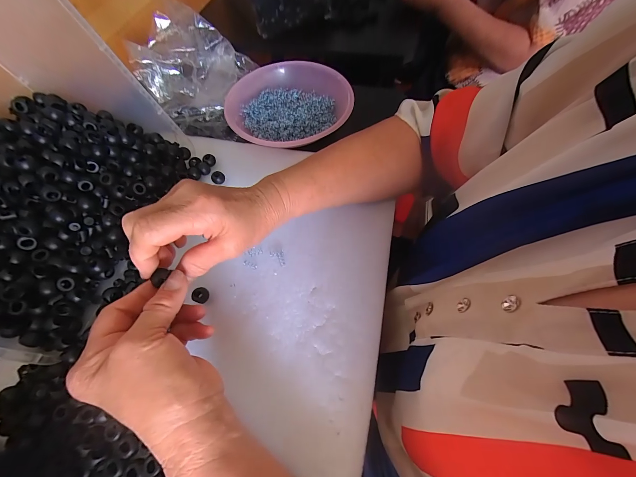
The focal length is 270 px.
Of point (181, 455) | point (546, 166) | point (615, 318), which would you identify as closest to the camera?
point (615, 318)

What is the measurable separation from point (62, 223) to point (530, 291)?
42.8 cm

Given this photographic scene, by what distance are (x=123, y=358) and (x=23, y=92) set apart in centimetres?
37.9

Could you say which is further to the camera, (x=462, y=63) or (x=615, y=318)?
(x=462, y=63)

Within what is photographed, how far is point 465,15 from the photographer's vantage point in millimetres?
510

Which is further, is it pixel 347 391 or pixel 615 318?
pixel 347 391

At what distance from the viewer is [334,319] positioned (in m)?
0.28

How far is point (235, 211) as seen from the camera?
221 mm

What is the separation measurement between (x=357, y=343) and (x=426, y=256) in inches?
4.40

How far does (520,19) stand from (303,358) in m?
0.69

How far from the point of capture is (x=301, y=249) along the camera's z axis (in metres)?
0.32

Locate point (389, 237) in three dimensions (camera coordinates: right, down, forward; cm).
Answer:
(8.5, -0.1, 32.6)

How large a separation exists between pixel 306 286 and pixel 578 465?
228 millimetres

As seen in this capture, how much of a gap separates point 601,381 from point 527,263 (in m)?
0.08

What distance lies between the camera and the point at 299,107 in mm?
442

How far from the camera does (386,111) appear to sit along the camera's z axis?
19.73 inches

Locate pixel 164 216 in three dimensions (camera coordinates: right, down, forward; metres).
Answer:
(-0.109, -0.016, 0.195)

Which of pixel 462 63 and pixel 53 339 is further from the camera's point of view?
pixel 462 63

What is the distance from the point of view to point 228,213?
21.4 cm

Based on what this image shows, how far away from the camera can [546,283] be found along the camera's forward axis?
7.04 inches

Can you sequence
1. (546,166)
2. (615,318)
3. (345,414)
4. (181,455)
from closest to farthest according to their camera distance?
1. (615,318)
2. (181,455)
3. (546,166)
4. (345,414)

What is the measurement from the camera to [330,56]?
21.89 inches

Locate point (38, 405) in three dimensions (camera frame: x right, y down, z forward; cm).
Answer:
(-25.4, 15.2, 24.9)
